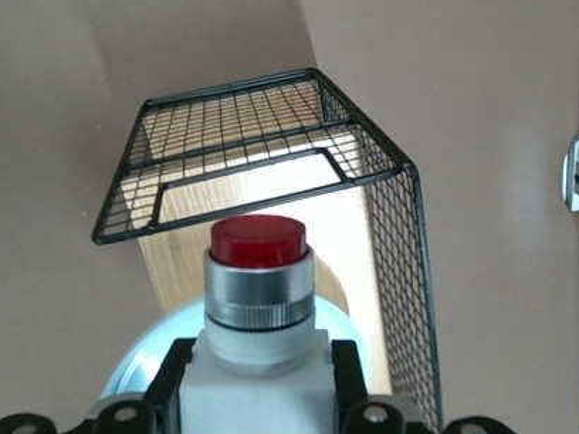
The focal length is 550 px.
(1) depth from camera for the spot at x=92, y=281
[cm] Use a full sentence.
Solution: Along the camera's viewing axis, the spot at x=92, y=281 is 54.1 centimetres out.
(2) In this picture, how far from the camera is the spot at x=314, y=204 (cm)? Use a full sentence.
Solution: Measured from the camera, the spot at x=314, y=204 is 36.6 centimetres away.
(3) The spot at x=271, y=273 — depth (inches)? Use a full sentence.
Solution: In camera coordinates, the spot at x=271, y=273 has a depth of 5.1 inches.
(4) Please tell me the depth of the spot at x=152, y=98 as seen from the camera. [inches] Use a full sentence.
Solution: The spot at x=152, y=98 is at a depth of 18.7 inches.
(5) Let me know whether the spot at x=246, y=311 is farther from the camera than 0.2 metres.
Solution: no
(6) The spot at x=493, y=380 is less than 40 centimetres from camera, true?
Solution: no
